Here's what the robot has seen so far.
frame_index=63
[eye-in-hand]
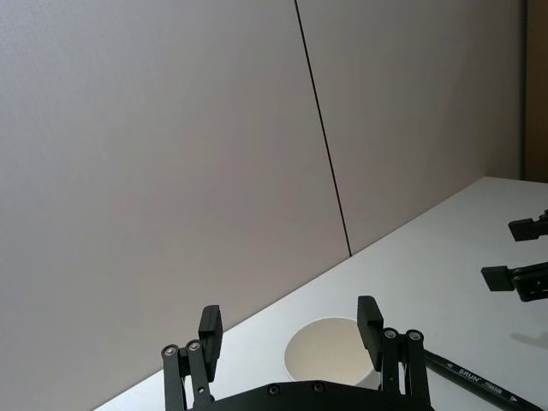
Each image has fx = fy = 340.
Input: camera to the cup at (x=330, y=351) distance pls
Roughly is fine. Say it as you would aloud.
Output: three hundred fifty-two millimetres
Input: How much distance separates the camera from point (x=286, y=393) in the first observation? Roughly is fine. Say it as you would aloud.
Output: one hundred twenty millimetres
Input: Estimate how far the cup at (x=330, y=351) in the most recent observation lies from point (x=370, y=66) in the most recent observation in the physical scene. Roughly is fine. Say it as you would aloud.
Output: four hundred sixty millimetres
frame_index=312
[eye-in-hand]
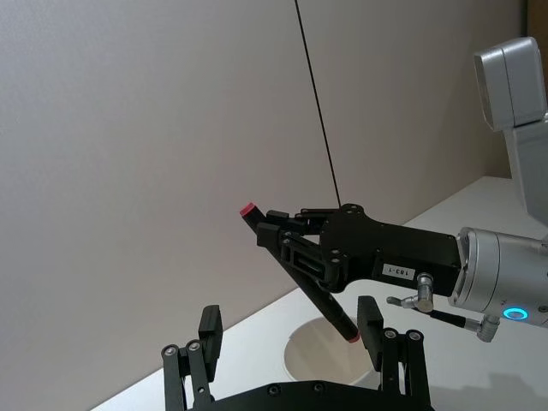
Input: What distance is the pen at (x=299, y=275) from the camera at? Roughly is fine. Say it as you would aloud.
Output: two hundred sixty-seven millimetres
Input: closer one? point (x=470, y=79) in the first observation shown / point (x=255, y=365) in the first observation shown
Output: point (x=255, y=365) in the first observation shown
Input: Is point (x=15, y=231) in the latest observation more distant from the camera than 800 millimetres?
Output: nope
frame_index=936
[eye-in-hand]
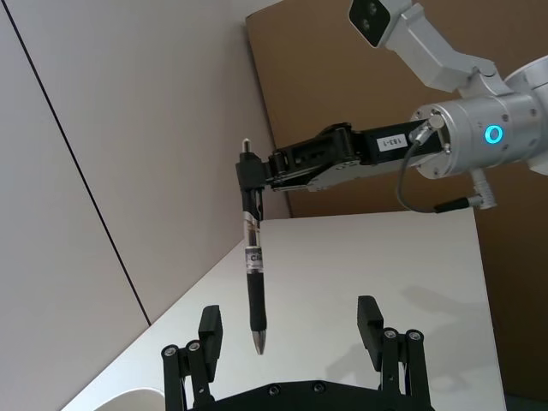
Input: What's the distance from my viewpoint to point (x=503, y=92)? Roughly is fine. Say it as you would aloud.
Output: two hundred fifty-four millimetres
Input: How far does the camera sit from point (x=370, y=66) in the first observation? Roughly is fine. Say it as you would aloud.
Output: five hundred seventy-five millimetres
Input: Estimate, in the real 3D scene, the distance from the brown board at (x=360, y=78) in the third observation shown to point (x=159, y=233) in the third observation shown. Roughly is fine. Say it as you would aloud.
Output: five hundred forty-seven millimetres
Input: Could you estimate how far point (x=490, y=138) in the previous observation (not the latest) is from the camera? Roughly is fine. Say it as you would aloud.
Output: seven hundred seventy-eight millimetres
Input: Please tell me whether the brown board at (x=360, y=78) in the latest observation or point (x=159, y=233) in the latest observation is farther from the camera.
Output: the brown board at (x=360, y=78) in the latest observation
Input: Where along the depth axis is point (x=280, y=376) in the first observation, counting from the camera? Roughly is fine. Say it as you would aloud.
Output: four hundred twenty-eight millimetres
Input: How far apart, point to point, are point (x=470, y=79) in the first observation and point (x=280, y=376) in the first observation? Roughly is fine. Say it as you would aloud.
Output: six hundred seventy-nine millimetres
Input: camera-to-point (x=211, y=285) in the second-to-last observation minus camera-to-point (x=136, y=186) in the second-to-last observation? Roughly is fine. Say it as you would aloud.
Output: seventy-nine millimetres
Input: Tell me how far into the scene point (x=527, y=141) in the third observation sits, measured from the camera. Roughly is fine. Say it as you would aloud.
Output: two hundred forty-six millimetres
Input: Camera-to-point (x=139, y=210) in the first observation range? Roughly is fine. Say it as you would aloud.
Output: four hundred forty-four millimetres
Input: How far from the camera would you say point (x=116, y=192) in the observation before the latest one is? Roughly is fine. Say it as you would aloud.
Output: four hundred twenty-seven millimetres
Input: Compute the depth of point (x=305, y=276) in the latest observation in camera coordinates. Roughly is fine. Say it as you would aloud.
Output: six hundred fourteen millimetres
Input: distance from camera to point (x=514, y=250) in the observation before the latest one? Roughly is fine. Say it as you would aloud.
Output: two hundred six millimetres
